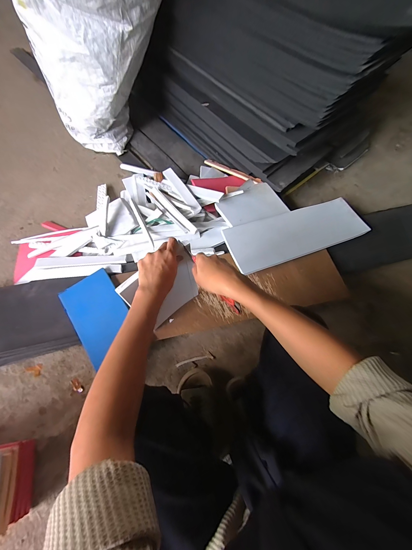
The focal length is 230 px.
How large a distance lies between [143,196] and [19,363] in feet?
2.182

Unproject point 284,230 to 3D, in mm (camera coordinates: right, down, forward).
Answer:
(270, -152, 796)

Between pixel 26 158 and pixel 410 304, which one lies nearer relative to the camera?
pixel 410 304

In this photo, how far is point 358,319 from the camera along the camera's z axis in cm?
72.2

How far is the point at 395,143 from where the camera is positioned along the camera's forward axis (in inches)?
44.21

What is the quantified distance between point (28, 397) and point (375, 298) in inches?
42.79

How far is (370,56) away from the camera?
47.3 centimetres

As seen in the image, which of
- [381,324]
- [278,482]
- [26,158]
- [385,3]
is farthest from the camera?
[26,158]

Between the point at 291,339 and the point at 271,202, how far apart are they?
0.640m

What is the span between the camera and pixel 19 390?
0.652 metres

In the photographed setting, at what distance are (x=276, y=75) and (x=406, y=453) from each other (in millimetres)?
808

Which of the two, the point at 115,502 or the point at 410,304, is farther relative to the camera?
the point at 410,304

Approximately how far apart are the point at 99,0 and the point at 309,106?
612 millimetres

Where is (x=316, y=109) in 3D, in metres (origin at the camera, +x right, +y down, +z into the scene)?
(0.286, -0.429, 0.601)

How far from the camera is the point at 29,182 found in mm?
971

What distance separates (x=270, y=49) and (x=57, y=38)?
0.633m

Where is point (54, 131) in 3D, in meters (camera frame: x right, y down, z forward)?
(-0.707, -0.666, 1.081)

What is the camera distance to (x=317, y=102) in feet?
1.937

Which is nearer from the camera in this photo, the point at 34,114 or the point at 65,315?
the point at 65,315

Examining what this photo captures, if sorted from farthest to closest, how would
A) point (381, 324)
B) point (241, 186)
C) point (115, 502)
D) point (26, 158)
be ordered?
point (26, 158) → point (241, 186) → point (381, 324) → point (115, 502)

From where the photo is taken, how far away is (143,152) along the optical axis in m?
1.017

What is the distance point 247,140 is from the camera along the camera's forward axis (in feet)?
2.607

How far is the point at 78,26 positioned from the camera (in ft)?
2.162
